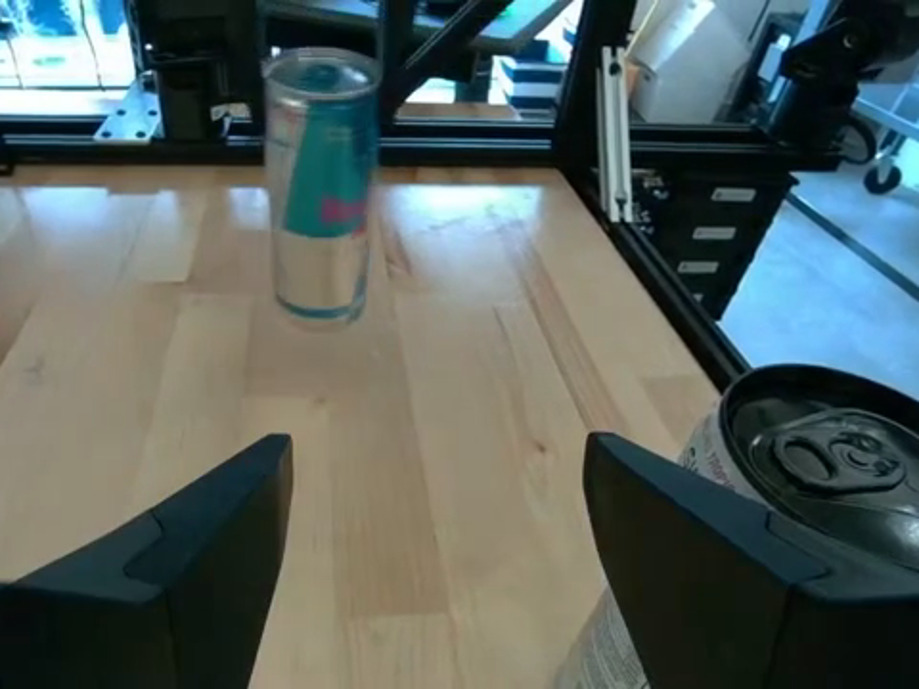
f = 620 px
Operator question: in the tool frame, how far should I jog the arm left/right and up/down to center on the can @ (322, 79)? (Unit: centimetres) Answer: left 3.3 cm, then up 7.5 cm
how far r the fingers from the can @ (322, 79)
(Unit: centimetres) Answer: 21.0 cm
